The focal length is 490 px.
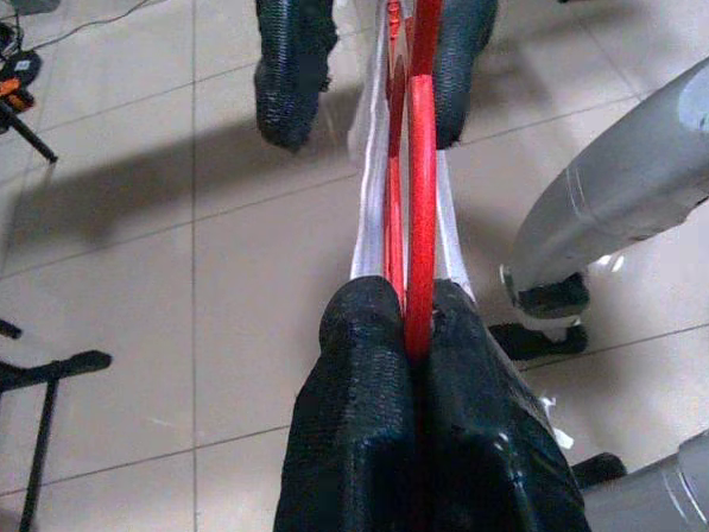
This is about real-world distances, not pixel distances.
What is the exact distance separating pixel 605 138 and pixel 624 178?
45mm

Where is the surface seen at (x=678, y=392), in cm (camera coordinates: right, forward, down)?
(54.3, 79.6, 21.2)

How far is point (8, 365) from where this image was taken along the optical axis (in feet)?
3.330

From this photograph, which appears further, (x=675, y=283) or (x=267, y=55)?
(x=675, y=283)

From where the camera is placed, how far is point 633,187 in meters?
0.397

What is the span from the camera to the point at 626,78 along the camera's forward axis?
1.117m

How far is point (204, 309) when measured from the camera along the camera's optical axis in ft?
3.461

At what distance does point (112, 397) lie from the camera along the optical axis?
999 millimetres

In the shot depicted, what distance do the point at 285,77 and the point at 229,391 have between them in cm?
92.0

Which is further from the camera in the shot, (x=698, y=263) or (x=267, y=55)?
(x=698, y=263)

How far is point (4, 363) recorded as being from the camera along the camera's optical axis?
100.4cm

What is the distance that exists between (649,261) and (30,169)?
1606mm

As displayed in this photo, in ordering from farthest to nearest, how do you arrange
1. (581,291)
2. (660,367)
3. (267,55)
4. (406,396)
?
1. (660,367)
2. (581,291)
3. (267,55)
4. (406,396)

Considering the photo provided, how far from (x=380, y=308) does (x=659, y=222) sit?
429mm

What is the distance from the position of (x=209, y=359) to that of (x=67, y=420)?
320mm

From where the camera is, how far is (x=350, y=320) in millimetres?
73

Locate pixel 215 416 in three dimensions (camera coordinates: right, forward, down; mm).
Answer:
(-271, 938, 293)

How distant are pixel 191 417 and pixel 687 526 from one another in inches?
33.03

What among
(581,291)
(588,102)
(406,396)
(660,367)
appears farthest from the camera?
(588,102)

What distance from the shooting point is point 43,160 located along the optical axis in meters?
1.403

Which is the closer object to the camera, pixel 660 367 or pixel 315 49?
pixel 315 49

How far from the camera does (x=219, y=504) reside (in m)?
0.864

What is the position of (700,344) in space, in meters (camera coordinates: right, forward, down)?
(0.598, 0.822, 0.137)
